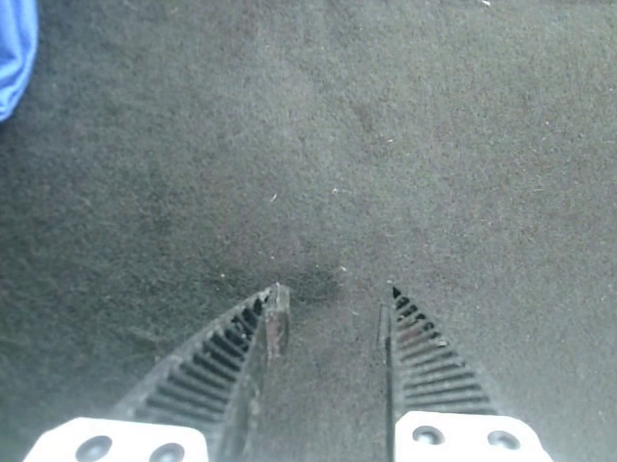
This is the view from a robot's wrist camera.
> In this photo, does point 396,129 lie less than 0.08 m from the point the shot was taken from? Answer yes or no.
no
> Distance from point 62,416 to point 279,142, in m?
0.104
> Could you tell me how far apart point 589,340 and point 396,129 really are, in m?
0.108
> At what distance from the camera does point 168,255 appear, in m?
0.136
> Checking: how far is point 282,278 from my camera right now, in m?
0.144
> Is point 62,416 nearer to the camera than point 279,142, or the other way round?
point 62,416
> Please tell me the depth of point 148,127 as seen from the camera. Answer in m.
0.140
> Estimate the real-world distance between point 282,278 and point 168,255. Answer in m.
0.036
